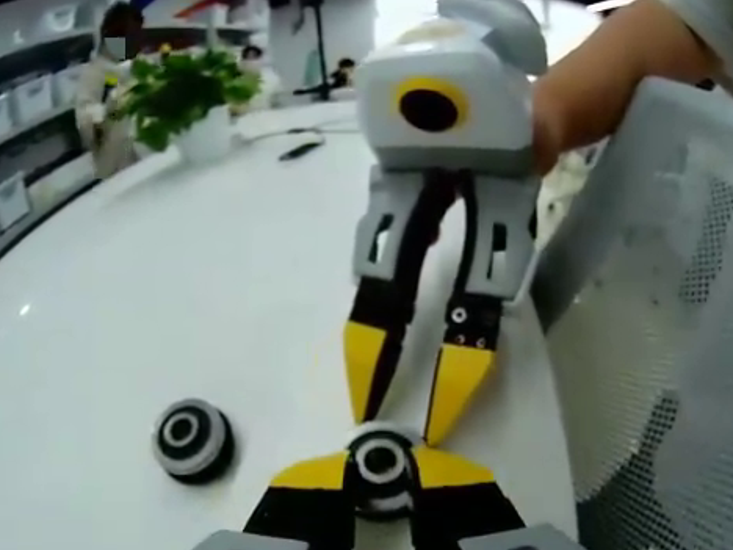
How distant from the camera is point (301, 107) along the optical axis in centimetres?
151.4

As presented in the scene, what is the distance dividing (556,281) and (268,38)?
16.242ft

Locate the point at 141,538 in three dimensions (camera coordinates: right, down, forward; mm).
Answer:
(-110, 122, 94)

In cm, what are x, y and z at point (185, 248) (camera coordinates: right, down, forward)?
(-19.9, -3.2, 33.0)

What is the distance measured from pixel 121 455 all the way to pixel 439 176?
0.231m

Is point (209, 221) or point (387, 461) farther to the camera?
point (209, 221)

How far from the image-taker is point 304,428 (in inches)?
5.95

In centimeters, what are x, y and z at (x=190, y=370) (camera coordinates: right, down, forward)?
(-11.3, 5.9, 18.6)

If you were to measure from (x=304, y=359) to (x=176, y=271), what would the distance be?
0.188 meters

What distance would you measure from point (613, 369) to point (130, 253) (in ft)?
1.606

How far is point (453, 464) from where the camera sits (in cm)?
9.1

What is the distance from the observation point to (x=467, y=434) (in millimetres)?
141

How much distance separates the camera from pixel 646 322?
5.44 inches

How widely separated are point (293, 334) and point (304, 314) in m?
0.020

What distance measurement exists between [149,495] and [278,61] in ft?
16.556

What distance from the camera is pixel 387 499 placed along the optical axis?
0.105 meters

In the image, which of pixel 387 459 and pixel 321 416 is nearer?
pixel 387 459

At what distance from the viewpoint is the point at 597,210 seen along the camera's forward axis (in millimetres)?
193

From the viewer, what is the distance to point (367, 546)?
3.98 inches

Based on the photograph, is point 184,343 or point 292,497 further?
point 184,343

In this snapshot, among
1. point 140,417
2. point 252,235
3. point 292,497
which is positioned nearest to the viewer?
point 292,497

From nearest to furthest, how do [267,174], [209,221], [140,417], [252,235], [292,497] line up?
[292,497], [140,417], [252,235], [209,221], [267,174]

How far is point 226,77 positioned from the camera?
59.6cm
